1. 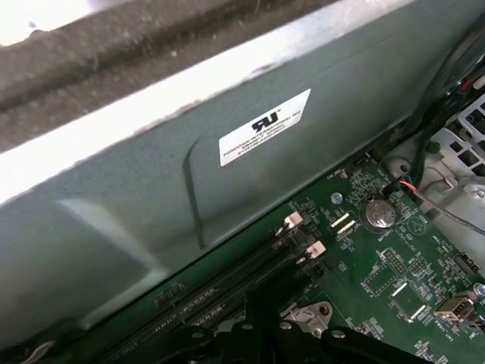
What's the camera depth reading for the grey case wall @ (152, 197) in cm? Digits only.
8
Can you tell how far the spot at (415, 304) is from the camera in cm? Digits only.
17
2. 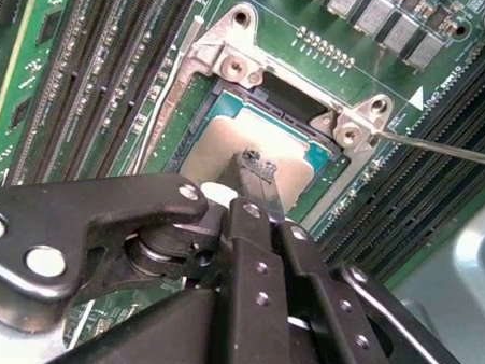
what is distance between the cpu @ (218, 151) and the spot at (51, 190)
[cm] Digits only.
8
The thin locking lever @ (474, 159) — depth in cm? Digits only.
11
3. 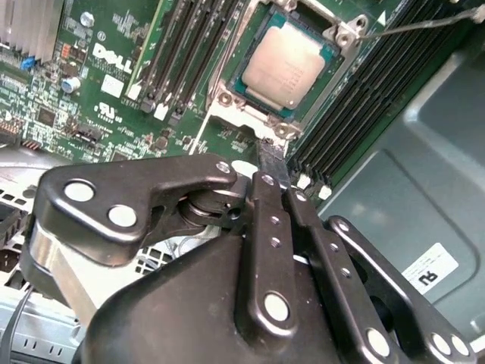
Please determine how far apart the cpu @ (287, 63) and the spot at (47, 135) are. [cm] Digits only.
18
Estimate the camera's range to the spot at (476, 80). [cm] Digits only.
18
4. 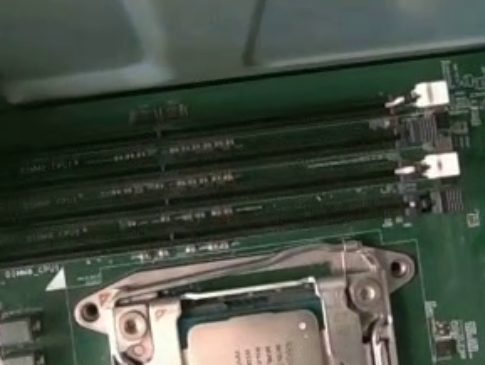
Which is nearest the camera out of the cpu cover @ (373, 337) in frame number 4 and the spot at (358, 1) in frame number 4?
spot at (358, 1) in frame number 4
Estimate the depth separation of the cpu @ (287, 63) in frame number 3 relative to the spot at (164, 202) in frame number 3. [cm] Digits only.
10
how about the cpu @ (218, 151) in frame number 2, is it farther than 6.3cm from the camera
yes
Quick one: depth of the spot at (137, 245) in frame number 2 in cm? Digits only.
11
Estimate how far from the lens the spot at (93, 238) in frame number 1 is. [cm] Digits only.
8
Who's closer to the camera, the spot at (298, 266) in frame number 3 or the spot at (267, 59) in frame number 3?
spot at (298, 266) in frame number 3
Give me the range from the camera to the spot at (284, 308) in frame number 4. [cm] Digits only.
20
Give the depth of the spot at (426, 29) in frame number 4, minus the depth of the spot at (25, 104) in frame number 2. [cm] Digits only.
5
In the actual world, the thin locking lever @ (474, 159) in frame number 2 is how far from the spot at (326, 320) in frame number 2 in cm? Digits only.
6
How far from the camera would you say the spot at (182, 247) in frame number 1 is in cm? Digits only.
14
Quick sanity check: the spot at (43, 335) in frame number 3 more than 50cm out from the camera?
no
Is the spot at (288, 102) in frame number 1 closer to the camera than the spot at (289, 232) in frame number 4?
yes
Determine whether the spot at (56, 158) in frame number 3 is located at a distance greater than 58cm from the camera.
no
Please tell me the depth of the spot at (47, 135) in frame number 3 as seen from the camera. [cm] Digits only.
23
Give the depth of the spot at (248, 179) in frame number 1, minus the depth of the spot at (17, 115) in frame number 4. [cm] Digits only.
-9
